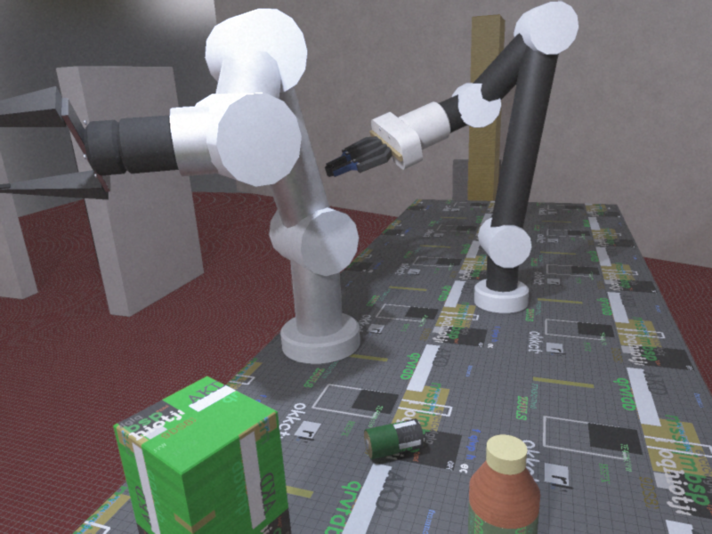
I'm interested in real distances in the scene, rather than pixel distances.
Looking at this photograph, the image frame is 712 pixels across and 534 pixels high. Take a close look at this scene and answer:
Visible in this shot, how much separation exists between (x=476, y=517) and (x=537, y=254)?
905 mm

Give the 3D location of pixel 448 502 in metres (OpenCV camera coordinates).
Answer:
(0.092, 0.235, 0.529)

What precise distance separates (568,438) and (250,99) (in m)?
0.51

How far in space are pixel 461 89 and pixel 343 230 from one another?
0.37 metres

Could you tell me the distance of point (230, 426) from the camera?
0.31 metres

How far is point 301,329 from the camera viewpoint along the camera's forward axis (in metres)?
0.82

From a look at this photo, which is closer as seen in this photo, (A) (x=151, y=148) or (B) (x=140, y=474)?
(B) (x=140, y=474)

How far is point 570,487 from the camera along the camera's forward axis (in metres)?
0.54

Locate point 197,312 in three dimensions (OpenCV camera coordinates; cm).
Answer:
(-80.7, 23.3, 269.7)

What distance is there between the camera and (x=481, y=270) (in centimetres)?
114.7

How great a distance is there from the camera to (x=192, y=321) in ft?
8.52

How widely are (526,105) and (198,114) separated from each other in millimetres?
524

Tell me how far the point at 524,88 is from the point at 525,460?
0.62 m

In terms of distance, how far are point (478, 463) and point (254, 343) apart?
6.132 ft

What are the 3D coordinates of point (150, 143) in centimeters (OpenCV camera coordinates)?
(-21.2, -12.7, 54.8)

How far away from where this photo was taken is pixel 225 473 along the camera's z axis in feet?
0.98

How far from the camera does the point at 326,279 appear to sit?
0.78 m

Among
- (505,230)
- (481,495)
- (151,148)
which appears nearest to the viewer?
(481,495)

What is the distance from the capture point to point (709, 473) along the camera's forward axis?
549mm

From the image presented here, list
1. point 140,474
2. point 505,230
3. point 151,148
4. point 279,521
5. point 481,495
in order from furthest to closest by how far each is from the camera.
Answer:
point 505,230
point 151,148
point 481,495
point 279,521
point 140,474

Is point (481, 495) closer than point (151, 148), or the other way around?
point (481, 495)

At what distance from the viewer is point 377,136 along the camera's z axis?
92.2 centimetres

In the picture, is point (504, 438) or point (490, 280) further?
point (490, 280)
